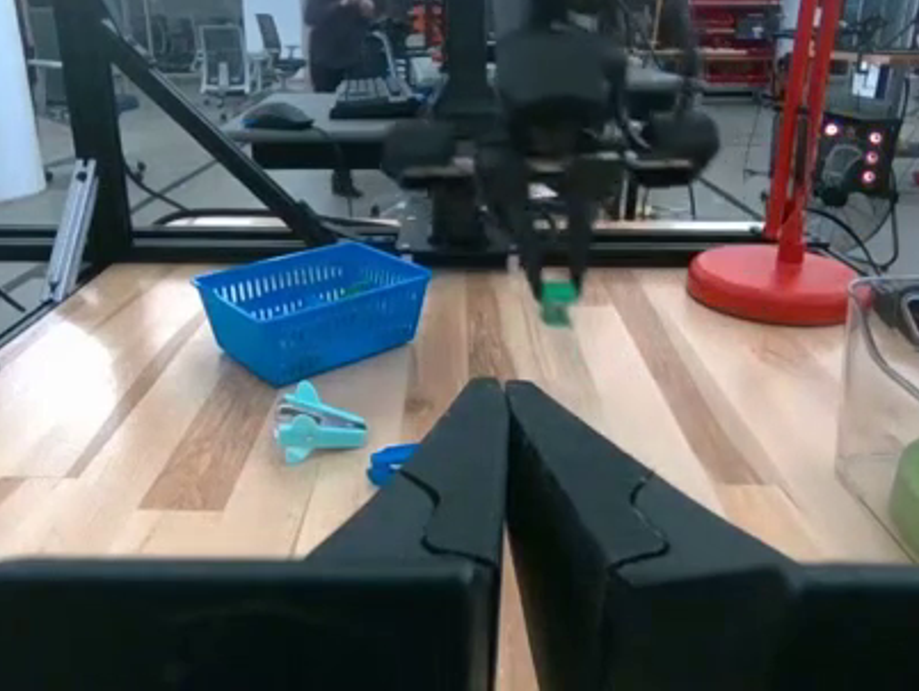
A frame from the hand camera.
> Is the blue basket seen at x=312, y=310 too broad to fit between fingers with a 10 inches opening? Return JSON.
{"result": false}
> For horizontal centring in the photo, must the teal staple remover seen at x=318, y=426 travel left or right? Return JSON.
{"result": "right"}
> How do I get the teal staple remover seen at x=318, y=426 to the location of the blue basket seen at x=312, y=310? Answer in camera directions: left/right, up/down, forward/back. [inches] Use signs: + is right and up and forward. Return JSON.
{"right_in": -0.6, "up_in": 2.6, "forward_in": 2.7}
